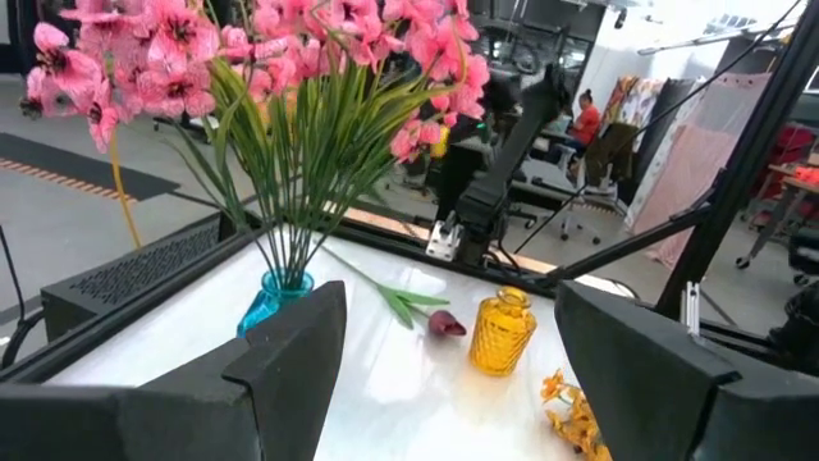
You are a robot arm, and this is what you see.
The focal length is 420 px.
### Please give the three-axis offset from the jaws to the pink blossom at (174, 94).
Left 14.0 cm; up 5.1 cm; forward 13.9 cm

